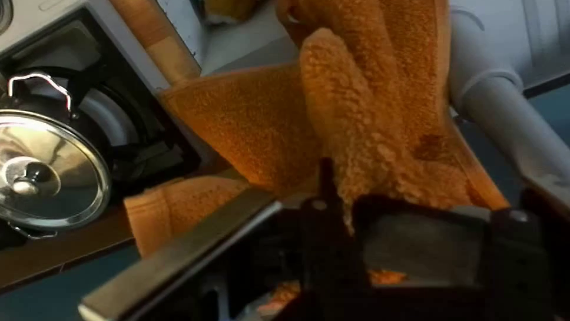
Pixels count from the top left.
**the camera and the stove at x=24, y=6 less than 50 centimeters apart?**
yes

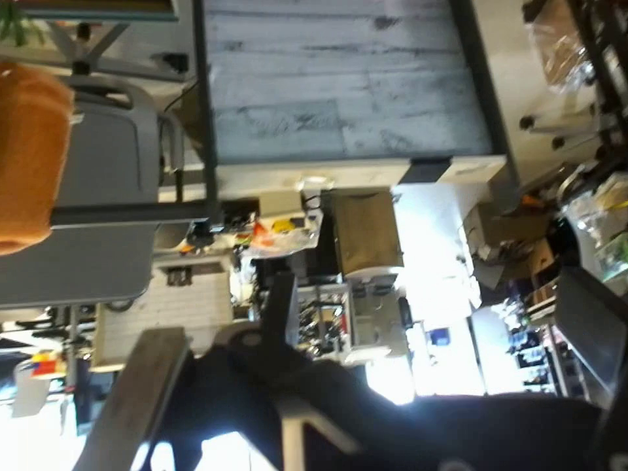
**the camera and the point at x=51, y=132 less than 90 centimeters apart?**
yes

